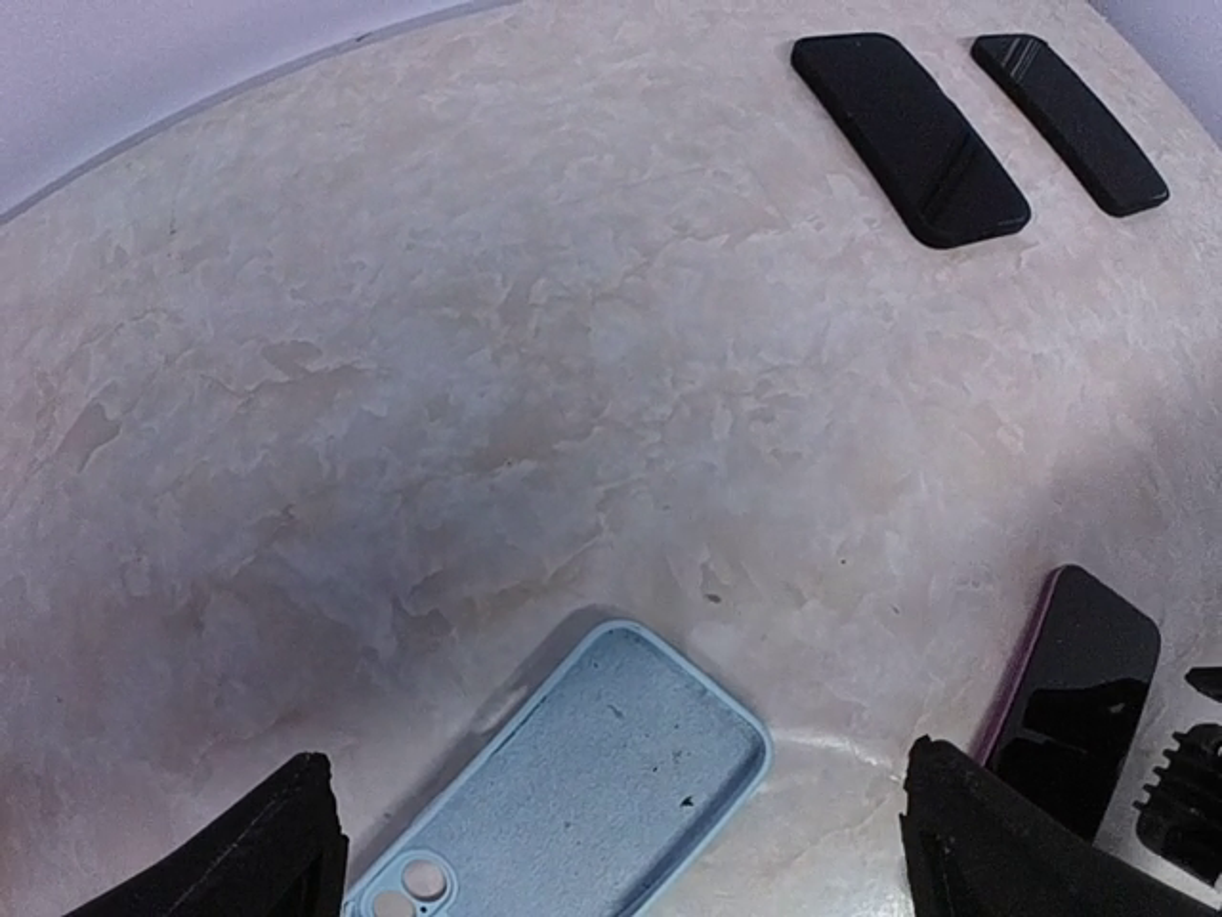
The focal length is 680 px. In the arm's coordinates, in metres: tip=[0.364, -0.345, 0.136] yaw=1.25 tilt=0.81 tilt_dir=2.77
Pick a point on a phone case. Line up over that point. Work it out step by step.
Phone case: pixel (631, 755)
Spot straight below the gripper: (604, 744)
Offset right in the image ≈ 0.009 m
Offset up in the image ≈ -0.004 m
Image right, in the arm's axes = (cos(yaw), sin(yaw)) = (cos(1.25), sin(1.25)) = (0.315, 0.949)
Image up, in the arm's axes = (-sin(yaw), cos(yaw)) = (-0.949, 0.315)
Move = offset right · image right + offset up · image up = 0.009 · (0.315, 0.949) + (-0.004) · (-0.949, 0.315) = (0.007, 0.007) m
Goal = tip + move = (0.364, -0.345) + (0.007, 0.007) = (0.371, -0.338) m
Length of the move = √(0.007² + 0.007²) = 0.010 m
Already lined up (within 0.02 m)? 0.010 < 0.02, so yes
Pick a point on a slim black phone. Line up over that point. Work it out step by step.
Slim black phone: pixel (944, 180)
Spot straight below the gripper: (604, 744)
Offset right in the image ≈ 0.172 m
Offset up in the image ≈ 0.241 m
Image right, in the arm's axes = (cos(yaw), sin(yaw)) = (cos(1.25), sin(1.25)) = (0.315, 0.949)
Image up, in the arm's axes = (-sin(yaw), cos(yaw)) = (-0.949, 0.315)
Move = offset right · image right + offset up · image up = 0.172 · (0.315, 0.949) + 0.241 · (-0.949, 0.315) = (-0.175, 0.239) m
Goal = tip + move = (0.364, -0.345) + (-0.175, 0.239) = (0.189, -0.106) m
Length of the move = √((-0.175)² + 0.239²) = 0.296 m
Already lined up (within 0.02 m)? 0.296 ≥ 0.02, so no
